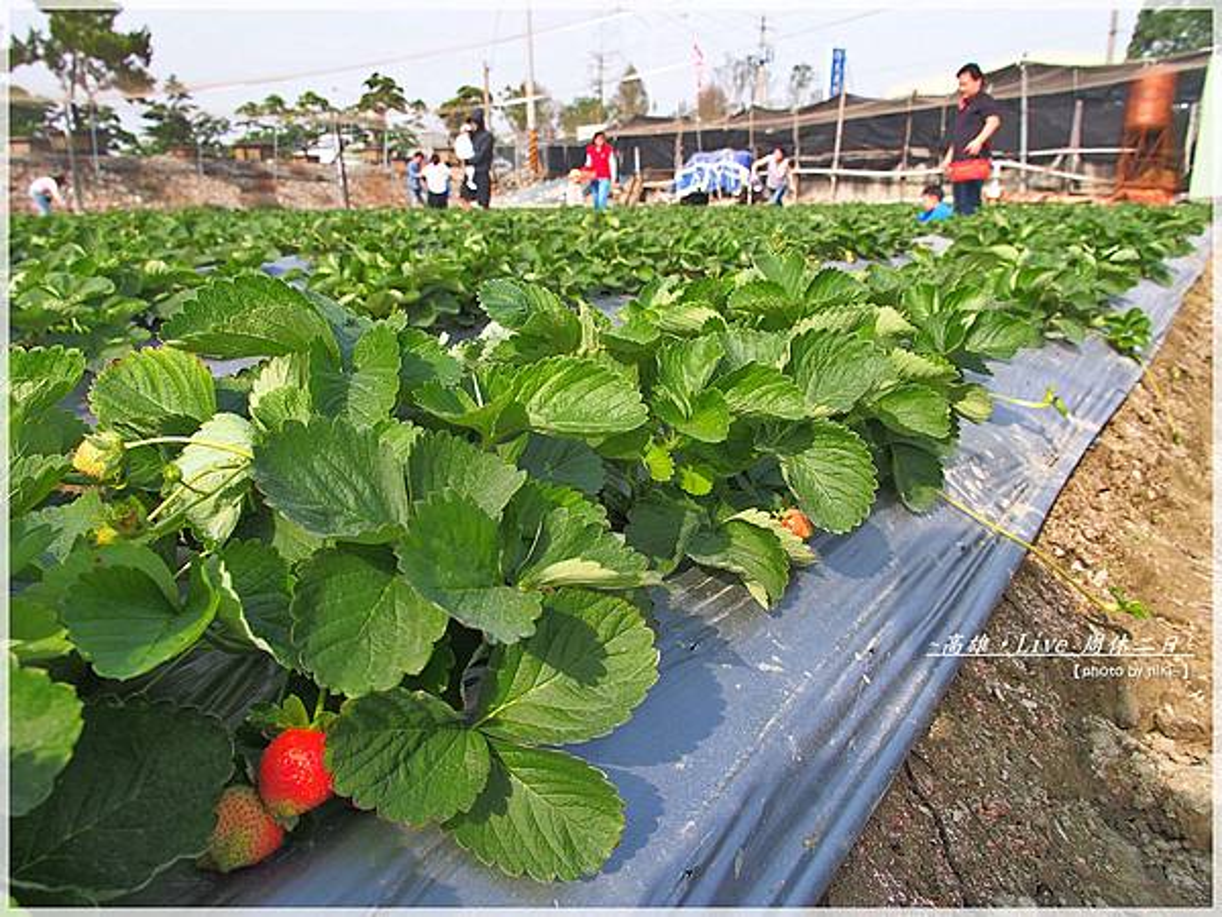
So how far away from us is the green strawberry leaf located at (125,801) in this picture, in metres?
0.439 metres
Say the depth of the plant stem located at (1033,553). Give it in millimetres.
981 millimetres
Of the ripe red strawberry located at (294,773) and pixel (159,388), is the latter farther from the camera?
Yes
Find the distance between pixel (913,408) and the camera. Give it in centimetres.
76.1 centimetres
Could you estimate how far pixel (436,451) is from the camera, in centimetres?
51.3 centimetres
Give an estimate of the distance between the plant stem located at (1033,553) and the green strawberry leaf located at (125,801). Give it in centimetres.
75.8 centimetres
